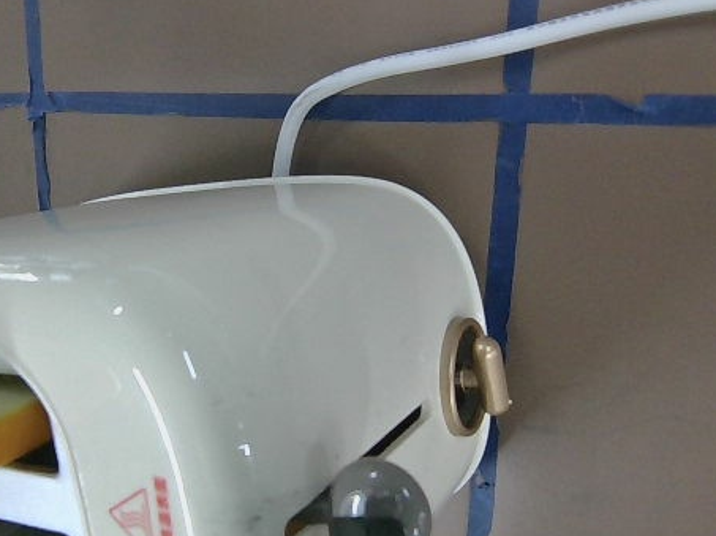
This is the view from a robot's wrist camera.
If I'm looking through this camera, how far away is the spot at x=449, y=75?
26.9 cm
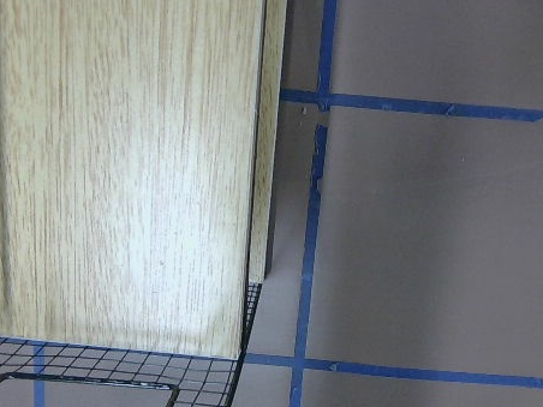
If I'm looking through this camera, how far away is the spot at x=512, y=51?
44.4 cm
